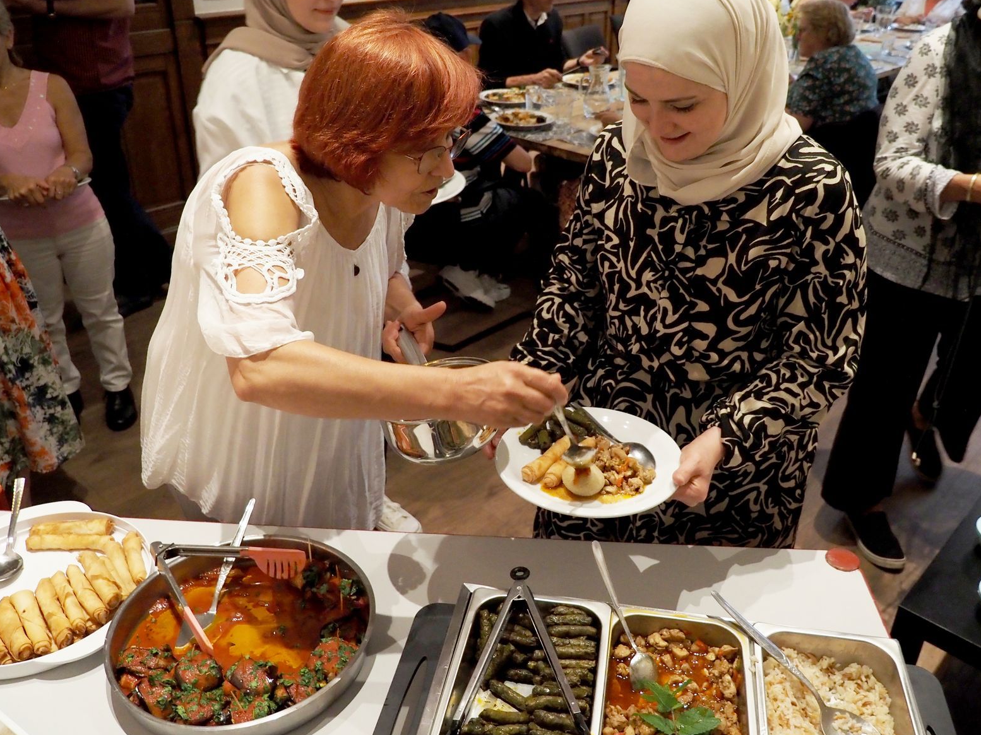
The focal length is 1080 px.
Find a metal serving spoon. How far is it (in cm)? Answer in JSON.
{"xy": [638, 657], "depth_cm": 153.2}
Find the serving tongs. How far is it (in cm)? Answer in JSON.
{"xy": [255, 552], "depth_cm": 162.8}
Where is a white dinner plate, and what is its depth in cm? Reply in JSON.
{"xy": [596, 507], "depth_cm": 166.0}
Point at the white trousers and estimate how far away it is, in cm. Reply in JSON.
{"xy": [88, 296], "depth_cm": 347.8}
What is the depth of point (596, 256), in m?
1.95
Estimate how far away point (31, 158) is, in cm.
326.7
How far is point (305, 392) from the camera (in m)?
1.43
